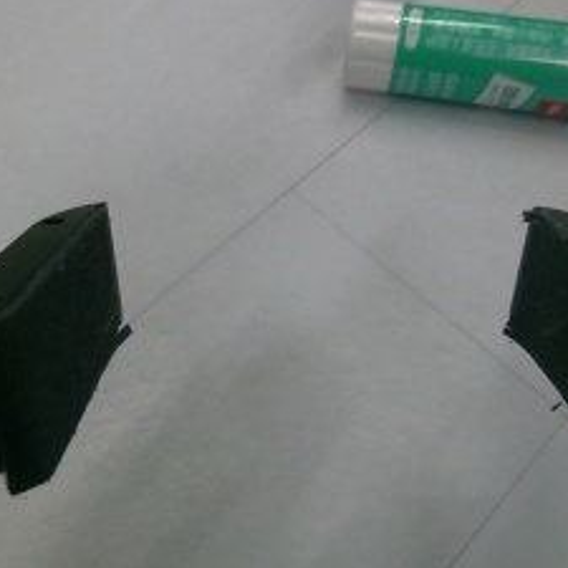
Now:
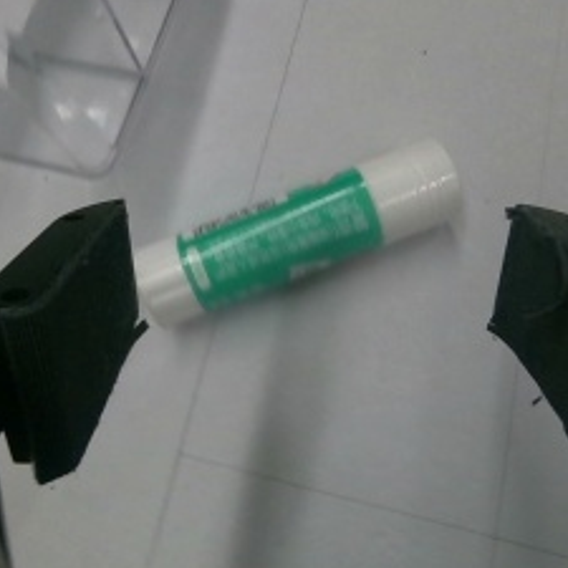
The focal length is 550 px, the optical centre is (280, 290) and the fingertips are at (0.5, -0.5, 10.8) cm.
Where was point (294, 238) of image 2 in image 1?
[516, 43]
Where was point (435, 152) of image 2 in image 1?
out of view
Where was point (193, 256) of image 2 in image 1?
[415, 18]
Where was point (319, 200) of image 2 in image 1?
[558, 26]
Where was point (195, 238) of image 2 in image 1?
[423, 6]
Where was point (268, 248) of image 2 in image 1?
[488, 40]
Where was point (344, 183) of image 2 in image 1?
out of view
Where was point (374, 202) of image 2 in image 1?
out of view
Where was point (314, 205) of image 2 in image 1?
[551, 27]
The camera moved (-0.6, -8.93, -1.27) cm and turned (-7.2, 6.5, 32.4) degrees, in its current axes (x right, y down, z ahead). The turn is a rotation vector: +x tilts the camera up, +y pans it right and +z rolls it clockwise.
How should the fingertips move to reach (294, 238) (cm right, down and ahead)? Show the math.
Match in image 1: (516, 43)
Lens distortion: small
Corrected for the turn = (516, 43) rotated by (7.2, -6.5, -32.4) degrees = (270, -112)
Shift in y = -112 - 238 = -350 px
Pixels from centre = -112 - 290 = -402 px
Depth = (focal length × move down - pixels from centre × move ahead) / shift = (550 × (-8.93) - (-402) × (-1.27)) / (-350) = (-4911.5 - 510.54) / (-350) = -5422.04 / (-350) = 15.5 cm
Right of the camera = (x - centre x) × depth / focal length = (294 - 280) × 15.5 / 550 = 0.4 cm
Down from the camera = (y - centre y) × depth / focal length = (238 - 290) × 15.5 / 550 = -1.5 cm
Offset = (right, down, depth) - fingertips = (0.4, -1.5, 15.5) - (0.5, -0.5, 10.8) = (-0.1, -1.0, 4.7) cm
Would closing now pinch that exact spot? no
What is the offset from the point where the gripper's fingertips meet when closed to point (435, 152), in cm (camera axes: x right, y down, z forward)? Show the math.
Match in image 1: out of view, so can't triangulate
Depth by eye ≈ 15.5 cm
Right of the camera = (x - centre x) × depth / focal length = (435 - 280) × 15.5 / 550 = 4.4 cm
Down from the camera = (y - centre y) × depth / focal length = (152 - 290) × 15.5 / 550 = -3.9 cm
Offset = (right, down, depth) - fingertips = (4.4, -3.9, 15.5) - (0.5, -0.5, 10.8) = (3.9, -3.4, 4.7) cm
Would closing now pinch that exact spot? no
